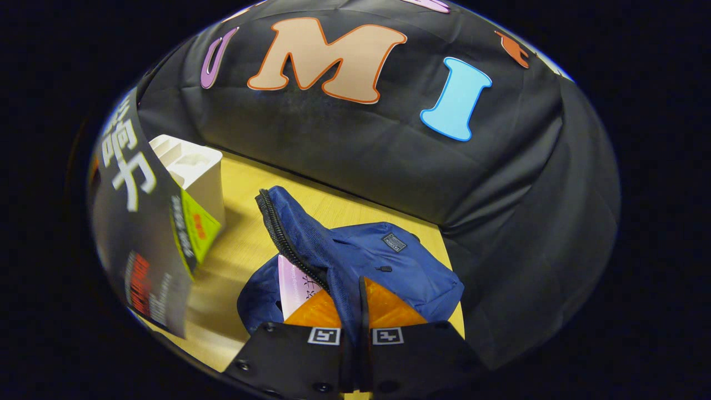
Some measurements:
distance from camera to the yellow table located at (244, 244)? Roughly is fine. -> 33 centimeters
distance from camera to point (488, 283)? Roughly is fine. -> 55 centimeters
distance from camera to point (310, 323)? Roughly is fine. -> 8 centimeters
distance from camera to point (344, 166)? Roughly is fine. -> 53 centimeters
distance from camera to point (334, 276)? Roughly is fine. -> 11 centimeters
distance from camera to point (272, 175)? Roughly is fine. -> 59 centimeters
